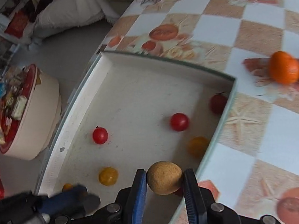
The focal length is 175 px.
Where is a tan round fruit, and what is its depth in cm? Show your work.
Pixel: (165, 178)
Opposite edges: (164, 161), (164, 195)
Apparent span = 195 − 161 = 34 px
Physical span ≈ 2.4 cm
Distance = focal length × physical span / apparent span = 175 × 2.4 / 34 = 12.4 cm
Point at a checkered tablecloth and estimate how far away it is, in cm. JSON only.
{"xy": [267, 136], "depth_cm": 15.7}
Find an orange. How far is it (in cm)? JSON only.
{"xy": [284, 67], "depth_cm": 13.7}
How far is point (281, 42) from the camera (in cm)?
17.1
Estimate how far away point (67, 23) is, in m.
1.224
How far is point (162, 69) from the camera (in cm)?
21.3
